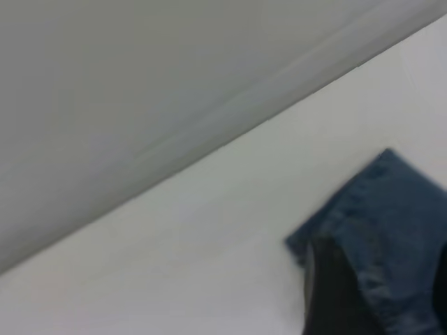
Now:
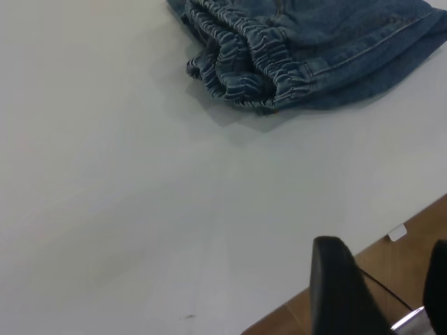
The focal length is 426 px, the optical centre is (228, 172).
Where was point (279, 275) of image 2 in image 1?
out of view
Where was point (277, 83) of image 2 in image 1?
out of view
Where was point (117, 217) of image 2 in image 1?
out of view
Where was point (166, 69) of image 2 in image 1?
[291, 304]
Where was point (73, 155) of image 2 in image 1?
out of view
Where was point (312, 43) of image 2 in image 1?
[410, 296]
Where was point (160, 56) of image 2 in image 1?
[285, 292]
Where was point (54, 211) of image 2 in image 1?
out of view
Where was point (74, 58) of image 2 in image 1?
[222, 298]
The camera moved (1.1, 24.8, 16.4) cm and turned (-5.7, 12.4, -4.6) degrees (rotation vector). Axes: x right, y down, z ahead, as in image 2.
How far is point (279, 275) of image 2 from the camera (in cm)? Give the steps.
Same point in image 1: out of view, so can't triangulate
Depth by eye: about 40.4 cm
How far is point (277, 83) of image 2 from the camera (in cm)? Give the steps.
Same point in image 1: out of view, so can't triangulate
Depth by eye: about 41.2 cm
